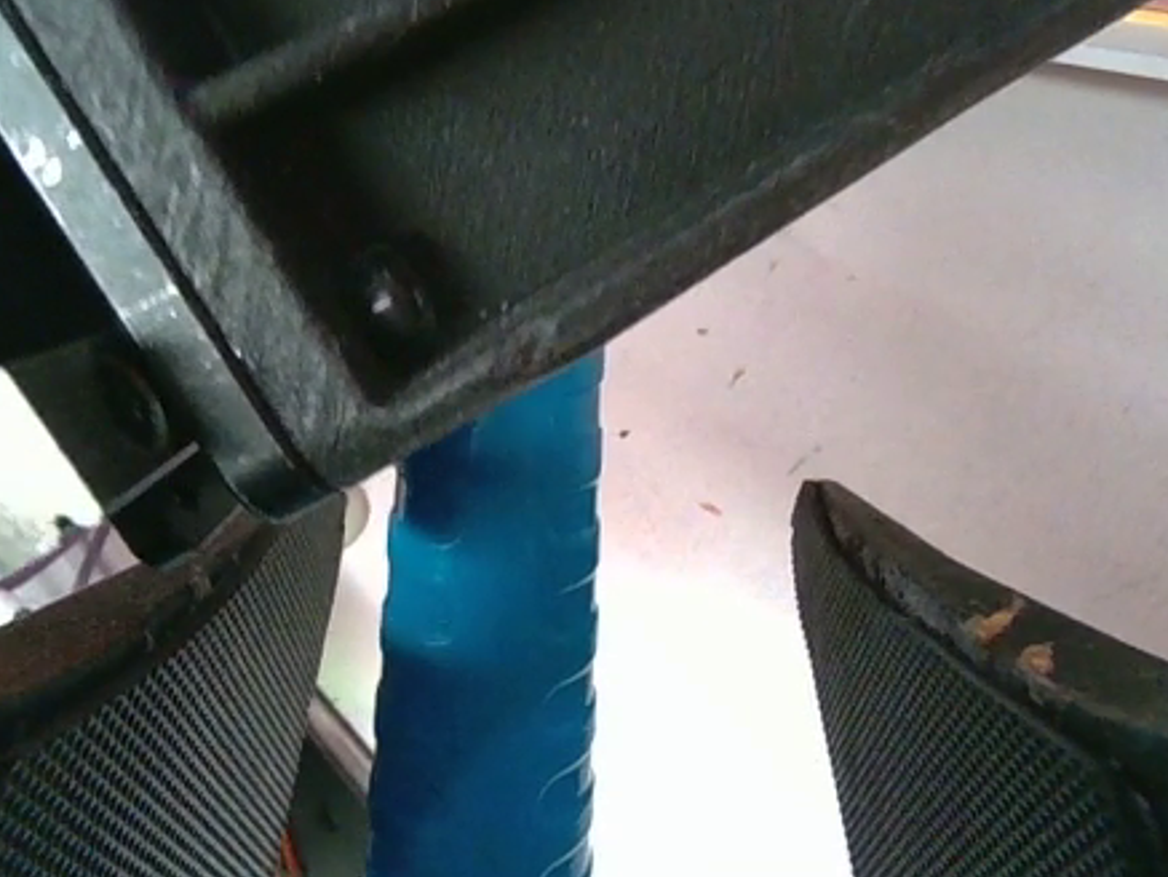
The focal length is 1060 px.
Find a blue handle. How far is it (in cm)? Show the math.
Location: (482, 776)
Endpoints: (384, 679), (590, 684)
Apparent span = √((590 − 384)² + (684 − 679)²) = 206 px
True span ≈ 1.9 cm
Distance from the camera = focal length × true span / apparent span = 1060 × 1.9 / 206 = 9.8 cm
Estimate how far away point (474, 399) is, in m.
0.067
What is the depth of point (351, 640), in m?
0.506
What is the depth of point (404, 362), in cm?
6.8
